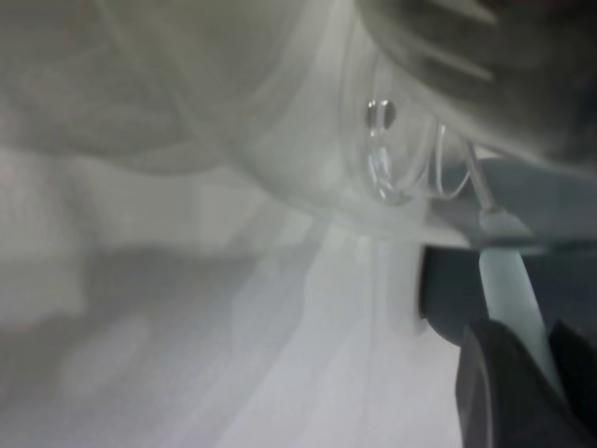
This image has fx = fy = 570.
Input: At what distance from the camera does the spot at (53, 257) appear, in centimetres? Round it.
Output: 9 centimetres
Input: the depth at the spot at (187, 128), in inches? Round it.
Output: 4 inches
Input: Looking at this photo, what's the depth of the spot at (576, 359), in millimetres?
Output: 105 millimetres
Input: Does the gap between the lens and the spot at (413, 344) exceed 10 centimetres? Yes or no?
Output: Yes
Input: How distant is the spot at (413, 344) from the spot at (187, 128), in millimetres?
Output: 210 millimetres
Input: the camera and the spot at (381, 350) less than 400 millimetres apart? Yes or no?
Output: Yes
